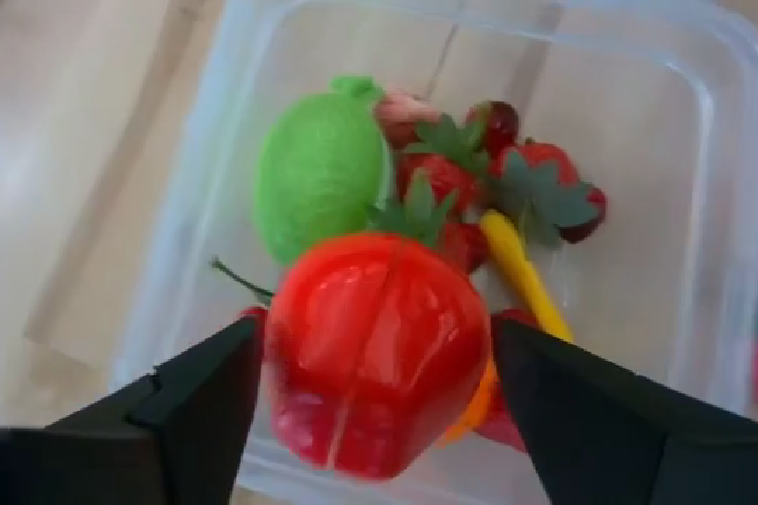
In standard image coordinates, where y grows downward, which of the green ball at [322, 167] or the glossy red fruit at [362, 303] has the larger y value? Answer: the glossy red fruit
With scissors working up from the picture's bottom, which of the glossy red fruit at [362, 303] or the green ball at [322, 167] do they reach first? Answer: the glossy red fruit
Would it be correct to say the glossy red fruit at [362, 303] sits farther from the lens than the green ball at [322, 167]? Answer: no
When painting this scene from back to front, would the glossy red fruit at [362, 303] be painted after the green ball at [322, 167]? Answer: yes
